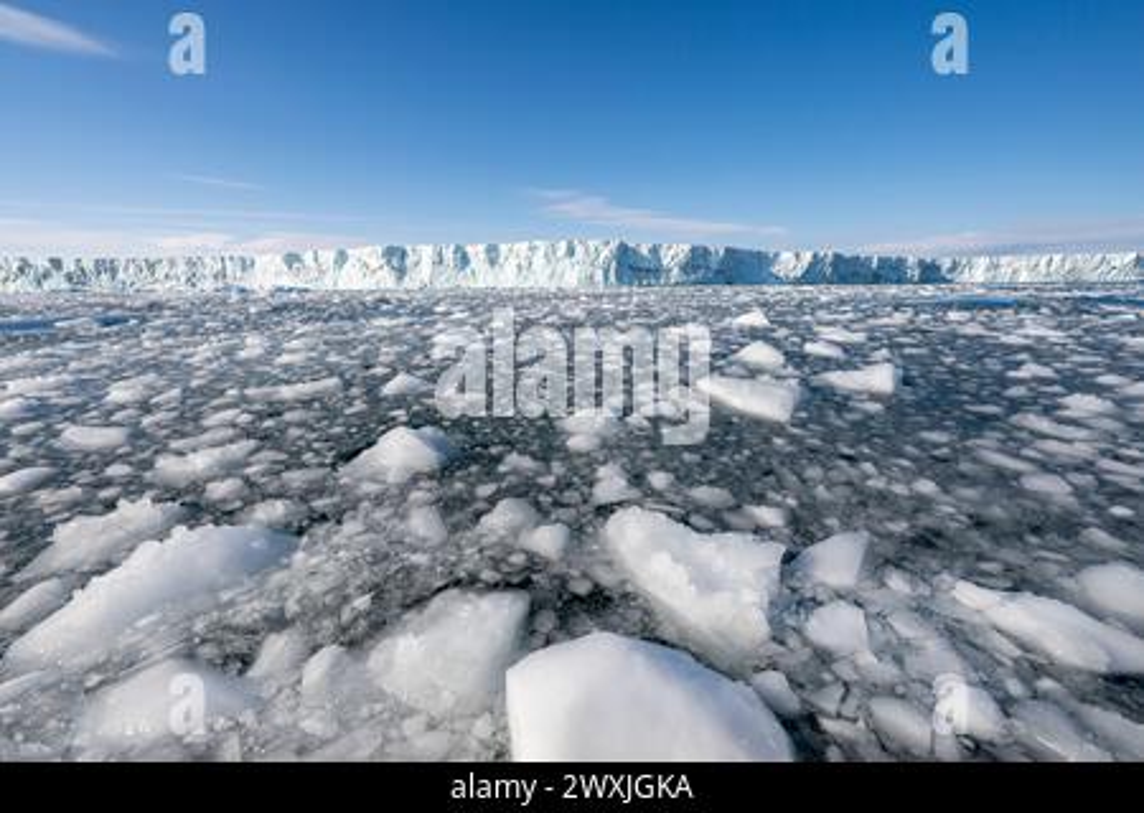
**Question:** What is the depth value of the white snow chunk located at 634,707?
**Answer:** 251.1cm.

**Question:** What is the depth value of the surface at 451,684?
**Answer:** 272.2cm.

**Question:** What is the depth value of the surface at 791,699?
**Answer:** 266.9cm.

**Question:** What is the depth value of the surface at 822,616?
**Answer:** 304.0cm.

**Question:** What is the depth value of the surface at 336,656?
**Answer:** 283.5cm.

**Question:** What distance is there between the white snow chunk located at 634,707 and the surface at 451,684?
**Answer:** My estimate is 70.3cm.

